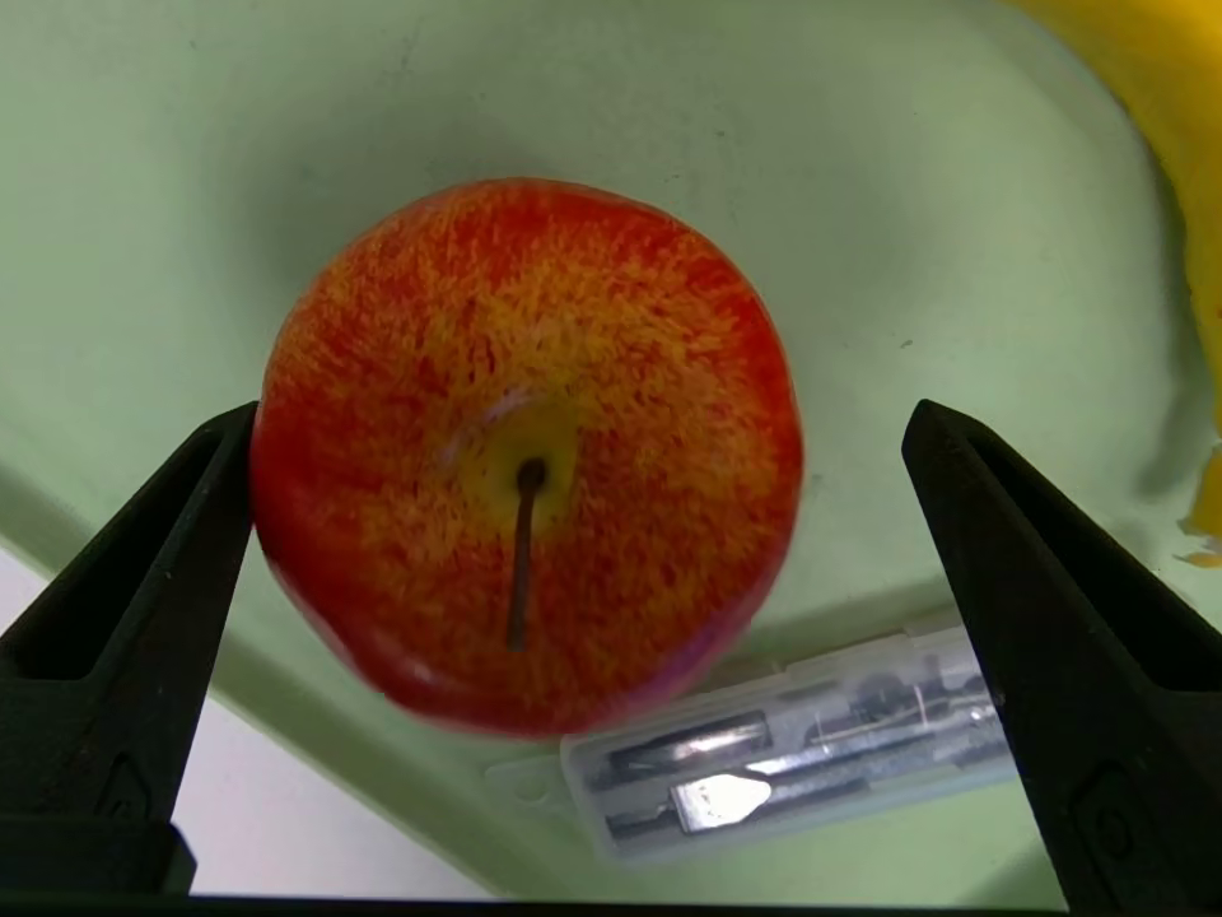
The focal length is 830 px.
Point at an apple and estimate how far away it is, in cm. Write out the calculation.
Location: (526, 434)
Endpoints: (477, 729), (578, 187)
Apparent span = √((578 - 477)² + (729 - 187)²) = 551 px
Real span ≈ 6.3 cm
Depth = focal length × real span / apparent span = 830 × 6.3 / 551 = 9.5 cm
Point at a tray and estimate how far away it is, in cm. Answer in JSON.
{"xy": [33, 192], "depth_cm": 15.9}
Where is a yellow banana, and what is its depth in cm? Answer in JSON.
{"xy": [1204, 61], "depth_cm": 11.7}
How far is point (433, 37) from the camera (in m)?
0.147
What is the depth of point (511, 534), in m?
0.090
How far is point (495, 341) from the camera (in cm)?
8.5
